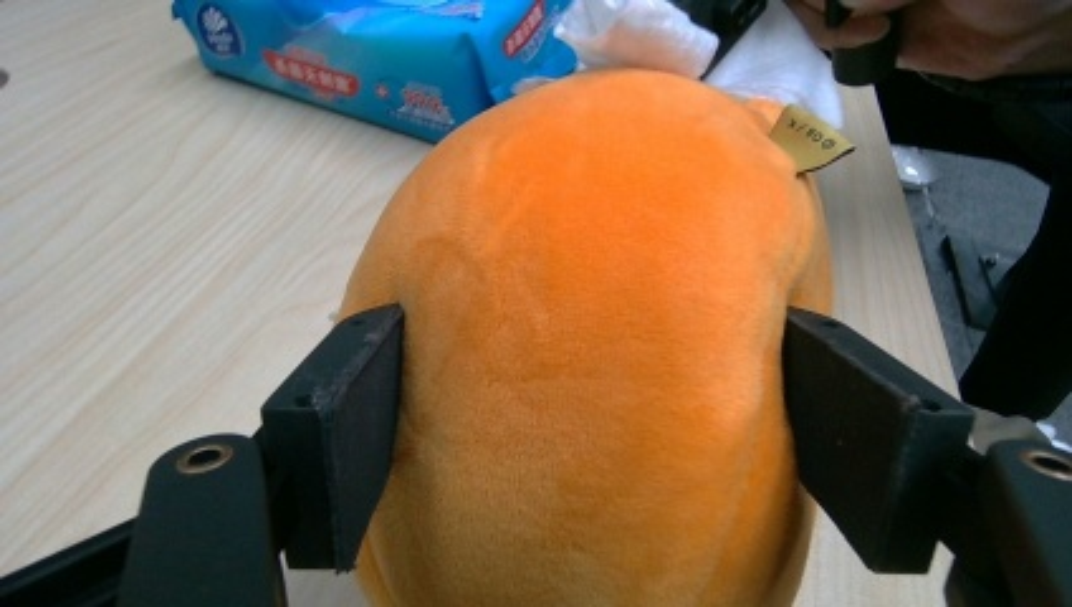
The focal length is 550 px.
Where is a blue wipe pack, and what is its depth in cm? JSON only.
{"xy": [408, 64], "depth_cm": 25.7}
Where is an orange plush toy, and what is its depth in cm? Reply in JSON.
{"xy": [597, 251], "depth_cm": 8.0}
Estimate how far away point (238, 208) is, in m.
0.25
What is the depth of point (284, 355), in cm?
19.7
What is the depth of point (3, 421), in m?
0.17
